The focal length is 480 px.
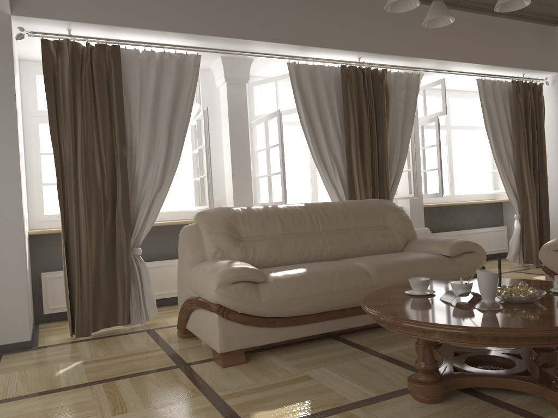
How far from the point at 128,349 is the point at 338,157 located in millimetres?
2581

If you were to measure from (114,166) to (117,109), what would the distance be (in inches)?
17.5

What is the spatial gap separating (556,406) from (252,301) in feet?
4.95

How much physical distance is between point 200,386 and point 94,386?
1.87 ft

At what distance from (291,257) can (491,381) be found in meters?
1.63

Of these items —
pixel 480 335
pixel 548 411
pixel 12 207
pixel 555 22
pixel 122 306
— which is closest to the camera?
pixel 480 335

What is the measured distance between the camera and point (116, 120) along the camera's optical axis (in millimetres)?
3707

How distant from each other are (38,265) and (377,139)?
10.9ft

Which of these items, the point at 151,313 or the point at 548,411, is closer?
the point at 548,411

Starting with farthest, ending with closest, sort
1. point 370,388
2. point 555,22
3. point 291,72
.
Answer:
point 555,22 > point 291,72 > point 370,388

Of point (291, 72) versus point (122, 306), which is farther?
point (291, 72)

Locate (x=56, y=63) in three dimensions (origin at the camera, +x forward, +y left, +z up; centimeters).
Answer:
(355, 163, 107)

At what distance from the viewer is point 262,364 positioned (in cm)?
270

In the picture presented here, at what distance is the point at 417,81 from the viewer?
5074 millimetres

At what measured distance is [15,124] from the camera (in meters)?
3.31

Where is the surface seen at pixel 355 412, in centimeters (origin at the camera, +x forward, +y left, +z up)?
(202, -32, -85)

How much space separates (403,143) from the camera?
16.5ft

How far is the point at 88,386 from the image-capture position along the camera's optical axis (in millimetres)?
2522

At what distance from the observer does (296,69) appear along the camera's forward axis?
4.48 meters

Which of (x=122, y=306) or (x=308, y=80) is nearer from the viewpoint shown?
(x=122, y=306)

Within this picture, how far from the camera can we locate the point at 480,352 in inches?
95.7

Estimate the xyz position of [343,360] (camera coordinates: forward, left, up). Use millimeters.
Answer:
(2698, -358, -844)

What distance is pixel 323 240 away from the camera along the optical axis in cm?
358
